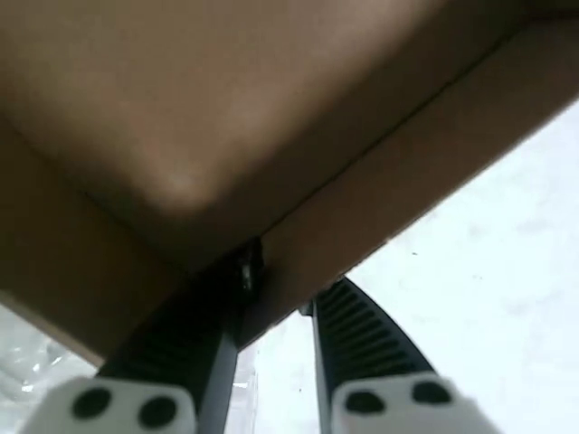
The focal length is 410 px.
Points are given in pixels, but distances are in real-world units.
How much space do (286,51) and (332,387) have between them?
100mm

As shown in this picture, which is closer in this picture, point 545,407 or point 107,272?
point 107,272

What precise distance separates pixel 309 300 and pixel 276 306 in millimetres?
11

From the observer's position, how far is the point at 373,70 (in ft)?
0.448

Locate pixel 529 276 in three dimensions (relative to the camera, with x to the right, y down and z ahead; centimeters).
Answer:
(10.0, 2.6, 17.7)

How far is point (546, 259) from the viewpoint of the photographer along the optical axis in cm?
17.5

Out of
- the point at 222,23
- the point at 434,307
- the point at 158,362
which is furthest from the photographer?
the point at 434,307

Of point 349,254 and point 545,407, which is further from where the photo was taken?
point 545,407

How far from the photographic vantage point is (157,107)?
133mm

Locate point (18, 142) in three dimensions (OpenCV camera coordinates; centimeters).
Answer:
(-8.8, -2.3, 12.8)

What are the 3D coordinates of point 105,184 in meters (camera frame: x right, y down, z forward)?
(-0.067, -0.011, 0.141)

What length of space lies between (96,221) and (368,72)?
10.4 cm

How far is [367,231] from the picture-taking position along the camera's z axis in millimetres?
113

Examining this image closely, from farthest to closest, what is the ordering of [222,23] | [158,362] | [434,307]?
[434,307] → [222,23] → [158,362]

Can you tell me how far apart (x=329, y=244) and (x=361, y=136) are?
4.6 centimetres

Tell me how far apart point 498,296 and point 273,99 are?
12.9 cm

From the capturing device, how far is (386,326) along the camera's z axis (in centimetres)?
9.9

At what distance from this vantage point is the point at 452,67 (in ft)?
0.455

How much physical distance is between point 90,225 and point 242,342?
0.064 metres

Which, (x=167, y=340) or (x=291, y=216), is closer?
(x=167, y=340)

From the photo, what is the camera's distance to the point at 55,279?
0.355 feet

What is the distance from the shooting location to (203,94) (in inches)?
5.23

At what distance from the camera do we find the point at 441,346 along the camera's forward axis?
185mm
